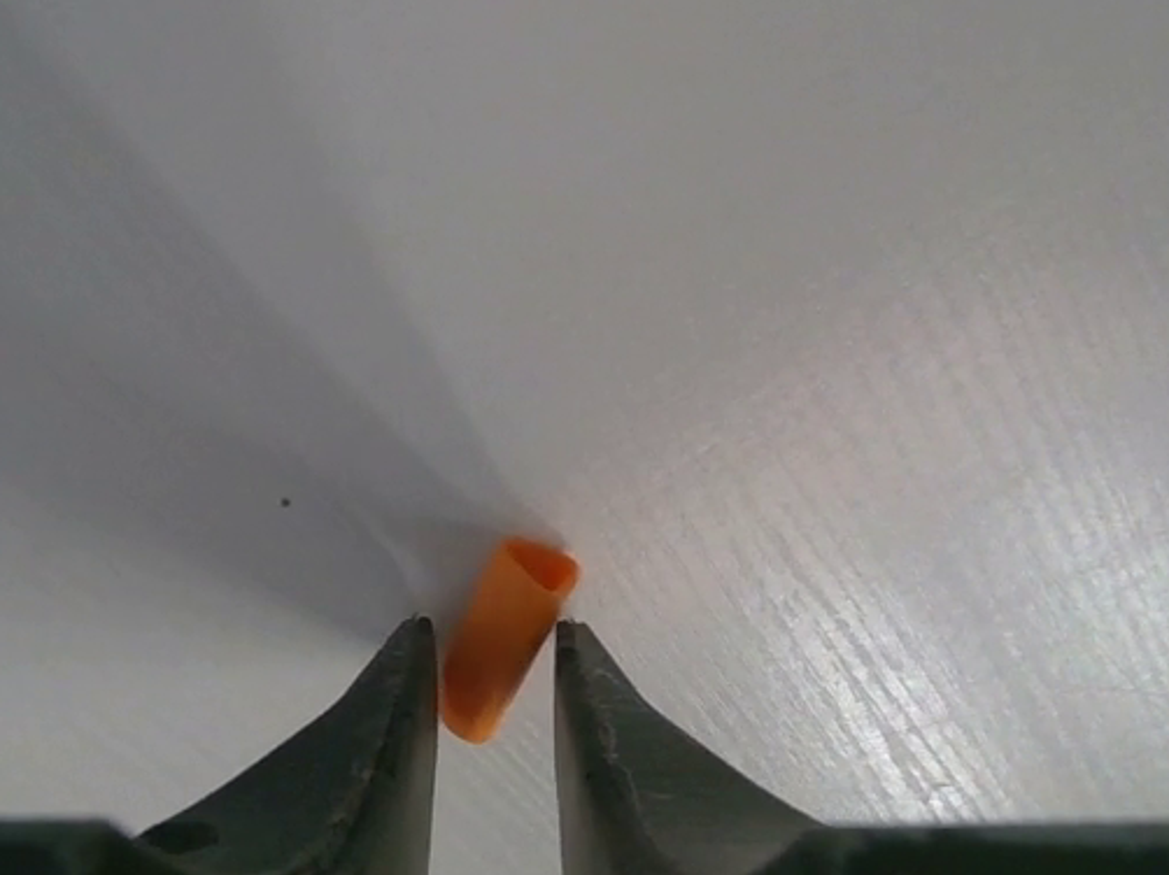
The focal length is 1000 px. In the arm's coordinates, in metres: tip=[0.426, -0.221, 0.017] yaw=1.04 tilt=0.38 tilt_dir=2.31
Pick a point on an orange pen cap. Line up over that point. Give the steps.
Orange pen cap: pixel (511, 613)
Where the gripper would land: (495, 634)
Offset right in the picture: about 0.001 m
Offset up in the picture: about 0.005 m
Picture right, in the arm's axes = (cos(yaw), sin(yaw)) = (cos(1.04), sin(1.04)) = (0.506, 0.862)
Picture up, in the arm's axes = (-sin(yaw), cos(yaw)) = (-0.862, 0.506)
Move = offset right * picture right + offset up * picture up = 0.001 * (0.506, 0.862) + 0.005 * (-0.862, 0.506) = (-0.004, 0.003) m
New position = tip + move = (0.426, -0.221) + (-0.004, 0.003) = (0.422, -0.218) m
Length of the move = sqrt((-0.004)^2 + 0.003^2) = 0.005 m
Already lined up (within 0.02 m)? 0.005 < 0.02, so yes
